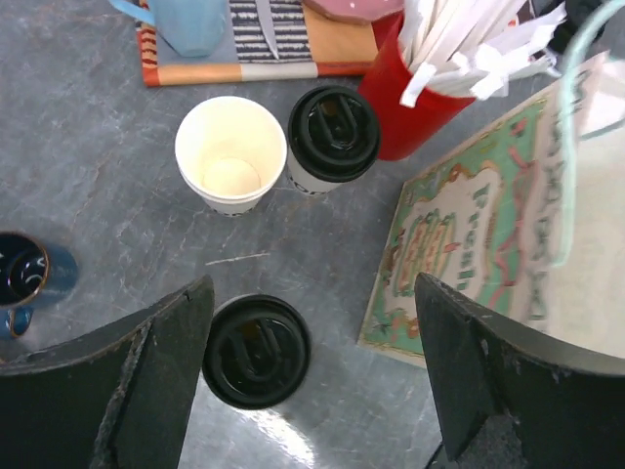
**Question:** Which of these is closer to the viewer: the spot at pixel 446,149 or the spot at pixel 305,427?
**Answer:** the spot at pixel 305,427

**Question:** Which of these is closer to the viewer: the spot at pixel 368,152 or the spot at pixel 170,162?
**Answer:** the spot at pixel 368,152

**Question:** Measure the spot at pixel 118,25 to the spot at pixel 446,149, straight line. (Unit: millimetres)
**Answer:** 426 mm

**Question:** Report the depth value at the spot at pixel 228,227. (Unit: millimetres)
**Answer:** 426 mm

